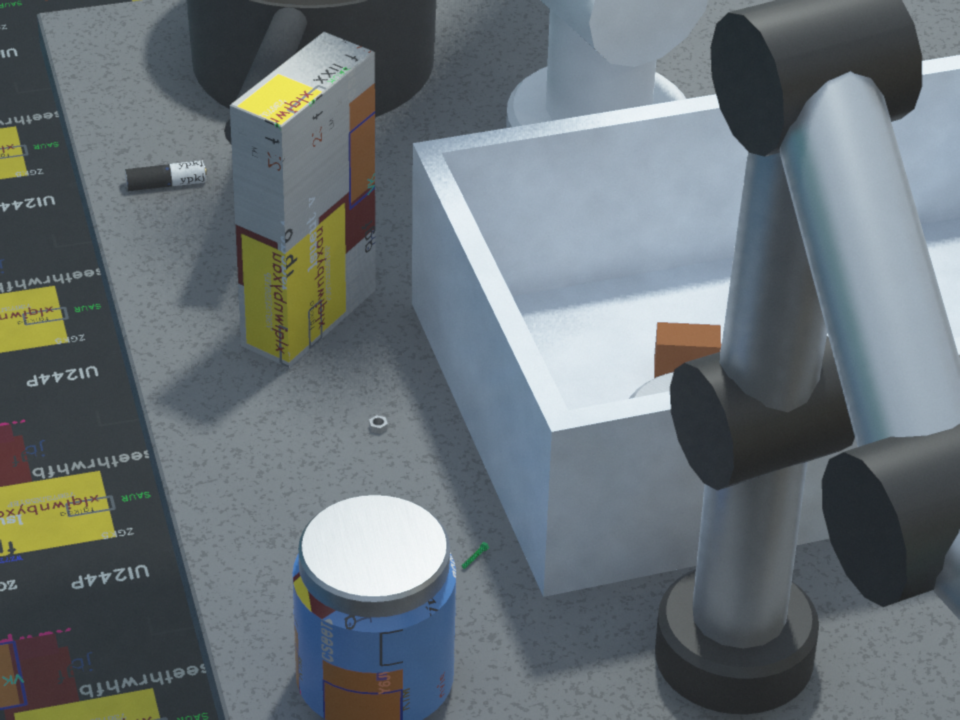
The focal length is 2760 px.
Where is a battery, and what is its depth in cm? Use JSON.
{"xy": [165, 175], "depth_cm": 175.2}
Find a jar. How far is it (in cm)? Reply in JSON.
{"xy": [374, 611], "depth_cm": 135.3}
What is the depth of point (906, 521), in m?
1.06
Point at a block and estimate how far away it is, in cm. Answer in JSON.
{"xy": [683, 344], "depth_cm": 160.4}
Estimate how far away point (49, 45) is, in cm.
188.1
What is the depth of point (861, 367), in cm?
111.4
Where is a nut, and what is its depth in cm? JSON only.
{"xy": [378, 421], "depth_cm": 159.1}
